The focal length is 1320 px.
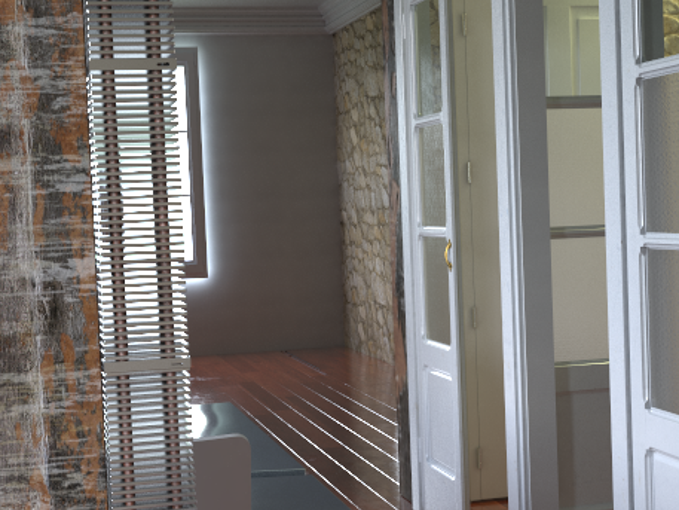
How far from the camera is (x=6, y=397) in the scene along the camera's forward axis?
174cm

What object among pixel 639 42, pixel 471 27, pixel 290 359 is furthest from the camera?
pixel 290 359

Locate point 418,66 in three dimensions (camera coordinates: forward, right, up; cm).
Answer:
(520, 31, 75)

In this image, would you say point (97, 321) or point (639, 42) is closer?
point (97, 321)

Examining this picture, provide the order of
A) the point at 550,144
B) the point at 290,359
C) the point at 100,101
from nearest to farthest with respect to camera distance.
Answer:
the point at 100,101 < the point at 550,144 < the point at 290,359

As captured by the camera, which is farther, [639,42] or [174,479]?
[639,42]

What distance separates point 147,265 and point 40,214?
0.16 meters

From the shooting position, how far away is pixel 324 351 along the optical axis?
1145 centimetres

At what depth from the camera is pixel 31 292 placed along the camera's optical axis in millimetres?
1740

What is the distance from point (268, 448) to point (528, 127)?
1440 mm

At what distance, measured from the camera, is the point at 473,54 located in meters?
5.48

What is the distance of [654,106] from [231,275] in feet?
27.9

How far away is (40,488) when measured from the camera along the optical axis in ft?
5.74

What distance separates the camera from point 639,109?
11.0 ft

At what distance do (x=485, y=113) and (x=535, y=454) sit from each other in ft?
5.75

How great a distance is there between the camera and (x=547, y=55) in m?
4.34

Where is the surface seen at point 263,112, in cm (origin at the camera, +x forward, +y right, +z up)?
(1162, -67, 126)

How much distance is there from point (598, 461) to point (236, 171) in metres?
7.50

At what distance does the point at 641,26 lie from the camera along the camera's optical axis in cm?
334

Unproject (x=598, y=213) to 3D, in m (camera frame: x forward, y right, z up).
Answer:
(4.40, 0.87, 0.14)

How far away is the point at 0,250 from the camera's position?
173 centimetres

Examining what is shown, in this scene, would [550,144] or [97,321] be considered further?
[550,144]

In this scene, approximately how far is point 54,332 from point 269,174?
32.6ft
